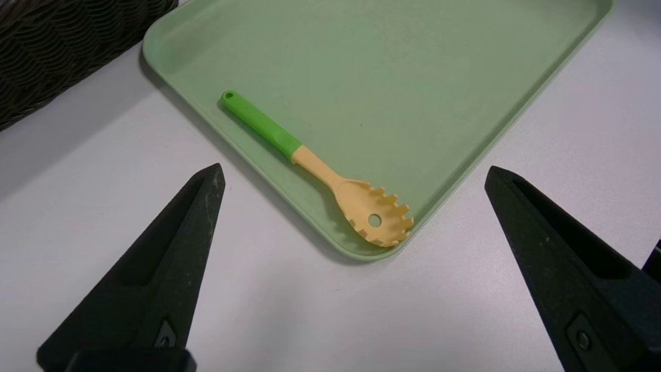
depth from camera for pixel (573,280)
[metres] 0.079 m
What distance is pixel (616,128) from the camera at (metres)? 0.304 m
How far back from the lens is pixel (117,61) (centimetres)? 29.3 cm
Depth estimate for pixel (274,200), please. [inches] 10.3 in
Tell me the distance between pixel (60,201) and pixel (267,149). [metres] 0.151 m
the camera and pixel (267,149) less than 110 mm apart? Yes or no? No
